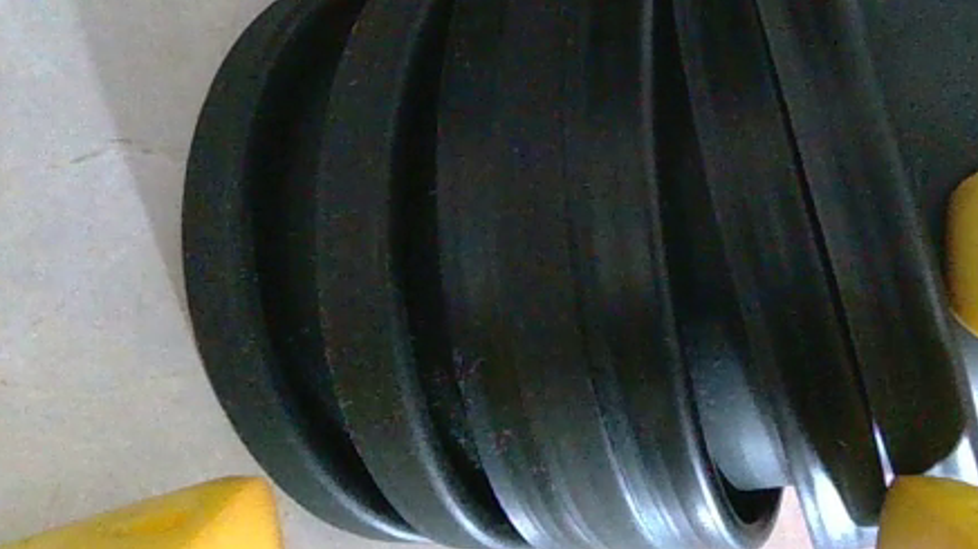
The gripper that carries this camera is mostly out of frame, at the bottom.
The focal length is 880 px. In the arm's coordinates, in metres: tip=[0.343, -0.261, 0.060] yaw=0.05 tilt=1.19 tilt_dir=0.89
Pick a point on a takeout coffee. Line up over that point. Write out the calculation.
Takeout coffee: pixel (514, 256)
Where the gripper would land: (575, 526)
Gap right in the picture ≈ -0.014 m
Gap up in the picture ≈ 0.027 m
Picture right, in the arm's axes = (cos(yaw), sin(yaw)) = (cos(0.05), sin(0.05)) = (0.999, 0.050)
Picture up, in the arm's axes = (-sin(yaw), cos(yaw)) = (-0.050, 0.999)
Move = gap right × picture right + gap up × picture up = -0.014 × (0.999, 0.050) + 0.027 × (-0.050, 0.999) = (-0.015, 0.026) m
Target = tip + move = (0.343, -0.261) + (-0.015, 0.026) = (0.328, -0.235) m
Distance to move = √((-0.015)² + 0.026²) = 0.030 m
Lined up before moving (within 0.02 m)? 0.030 ≥ 0.02, so no
